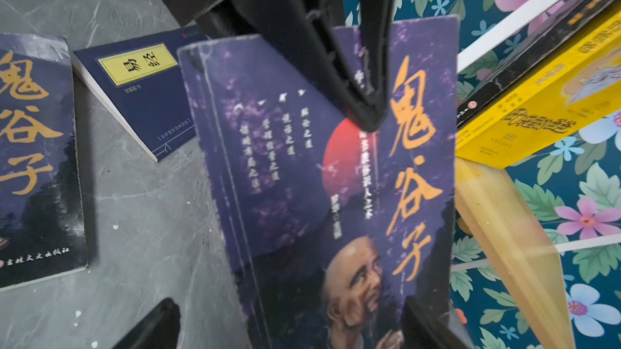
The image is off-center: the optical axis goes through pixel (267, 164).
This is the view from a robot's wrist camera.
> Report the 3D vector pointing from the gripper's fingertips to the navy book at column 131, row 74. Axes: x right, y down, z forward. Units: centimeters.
(-18.2, -14.6, 20.9)
